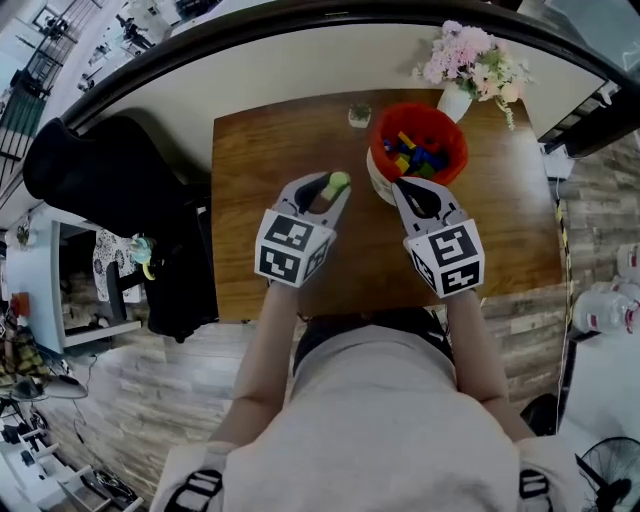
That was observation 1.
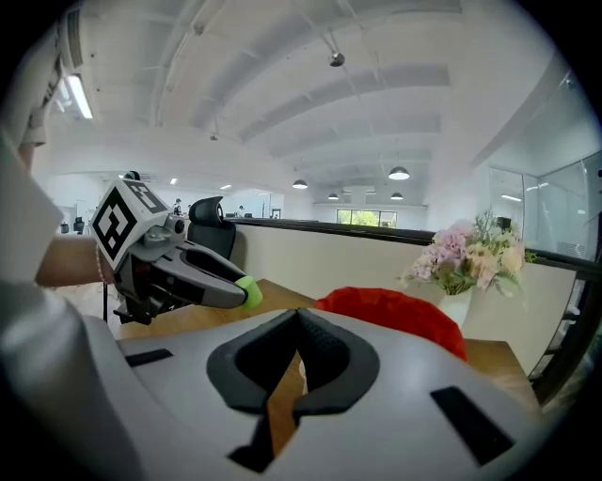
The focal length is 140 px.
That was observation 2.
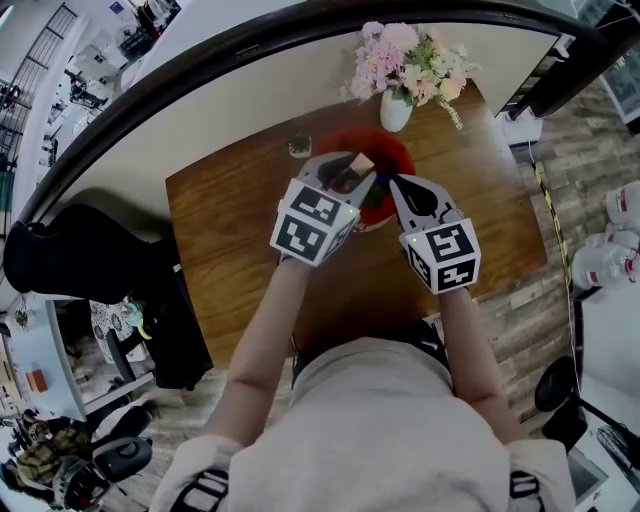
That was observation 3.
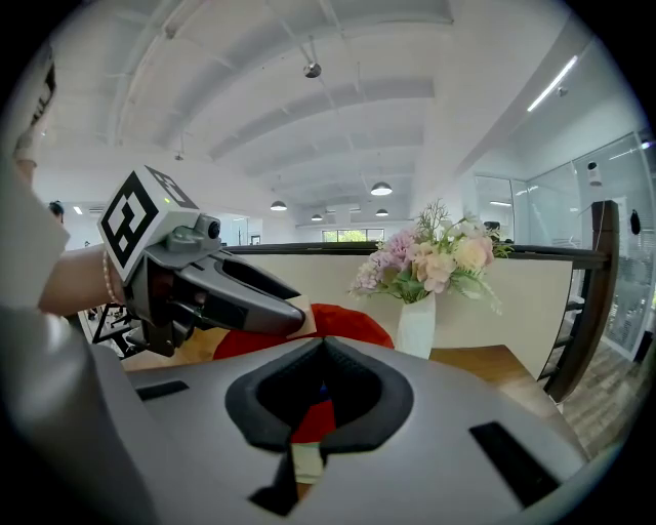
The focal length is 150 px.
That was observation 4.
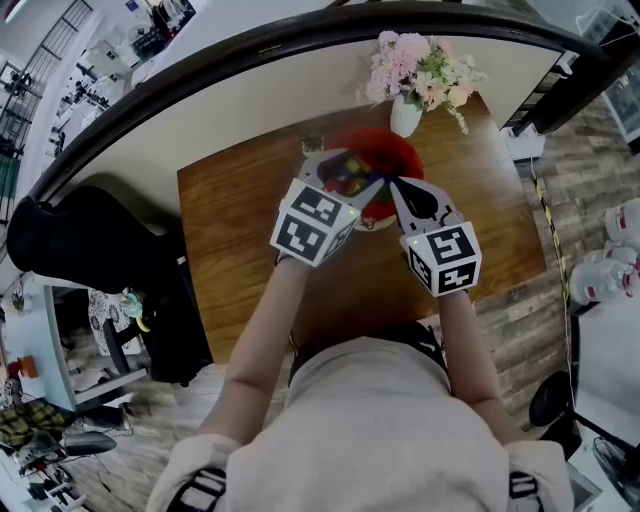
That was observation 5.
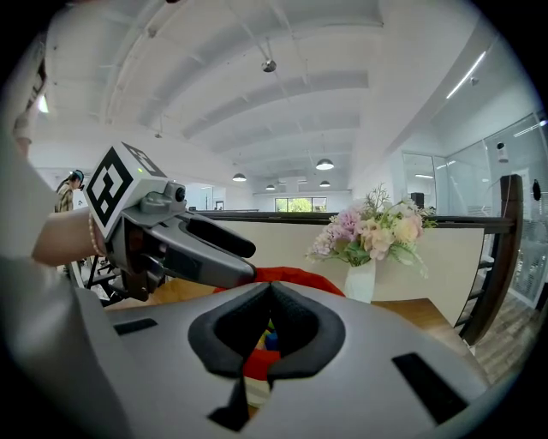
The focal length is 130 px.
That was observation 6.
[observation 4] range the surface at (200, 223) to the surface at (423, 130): 14.3 feet.
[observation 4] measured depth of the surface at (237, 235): 16.7 feet.
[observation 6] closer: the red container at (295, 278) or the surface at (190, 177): The red container at (295, 278).
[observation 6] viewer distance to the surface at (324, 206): 17.9 feet.
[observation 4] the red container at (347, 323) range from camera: 0.7 feet.
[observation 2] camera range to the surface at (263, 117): 9.7 feet.
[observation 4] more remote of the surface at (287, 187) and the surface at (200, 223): The surface at (287, 187).
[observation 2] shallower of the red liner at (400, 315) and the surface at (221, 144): The red liner at (400, 315).
